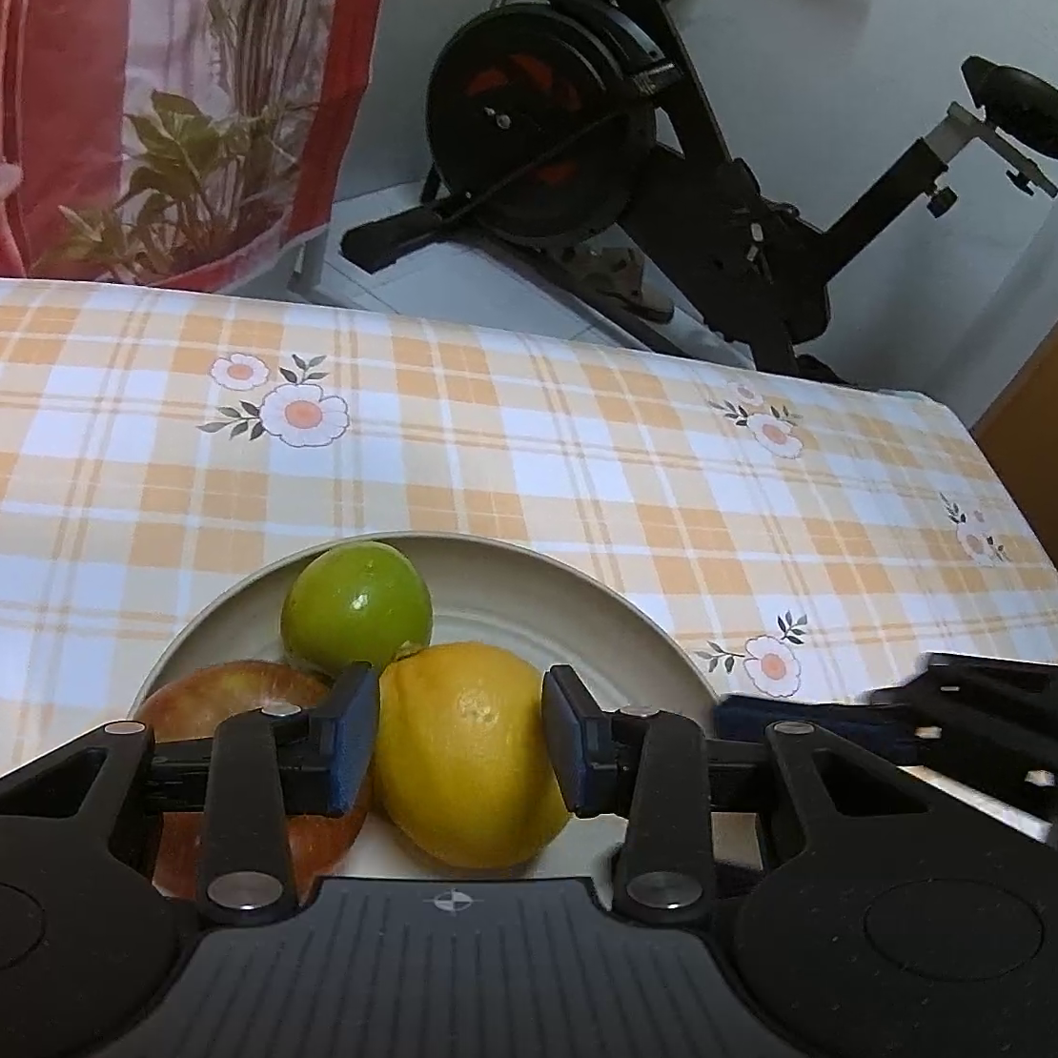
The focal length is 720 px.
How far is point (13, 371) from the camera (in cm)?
27.3
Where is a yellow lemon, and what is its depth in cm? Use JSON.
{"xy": [465, 759], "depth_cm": 15.8}
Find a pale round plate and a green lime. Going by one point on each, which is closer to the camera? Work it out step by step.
Pale round plate: at (565, 601), depth ~ 24.3 cm
Green lime: at (357, 606), depth ~ 19.2 cm
Depths: 19.2 < 24.3
Closer: green lime
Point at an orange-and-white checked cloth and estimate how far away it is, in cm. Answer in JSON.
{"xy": [89, 439], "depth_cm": 26.2}
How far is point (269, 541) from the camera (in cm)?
25.7
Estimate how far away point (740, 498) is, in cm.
34.1
